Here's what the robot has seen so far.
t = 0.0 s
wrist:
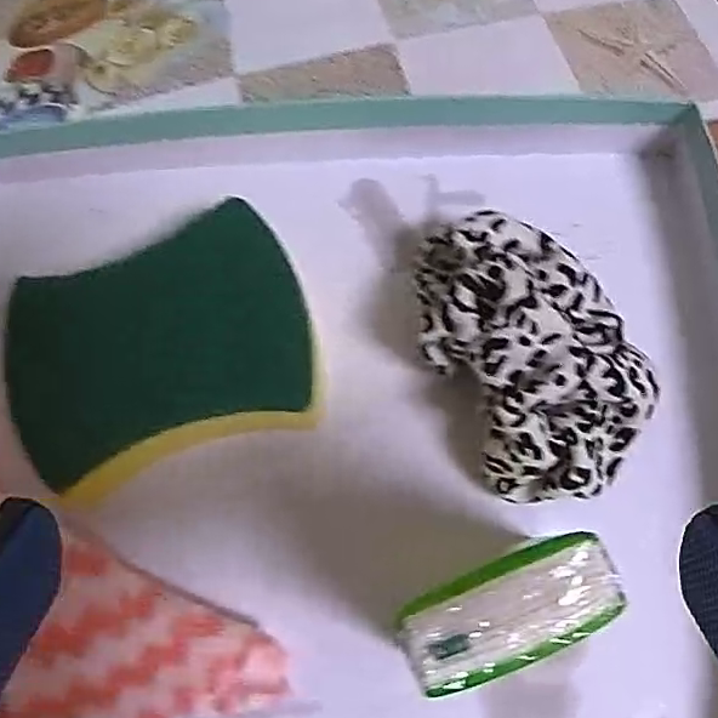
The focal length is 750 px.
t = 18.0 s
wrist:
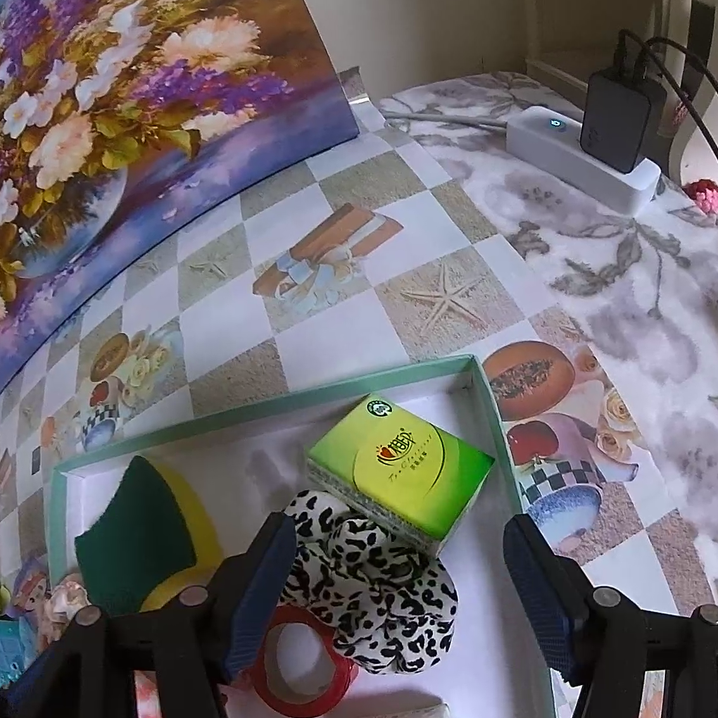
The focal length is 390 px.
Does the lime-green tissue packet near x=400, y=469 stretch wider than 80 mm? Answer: No.
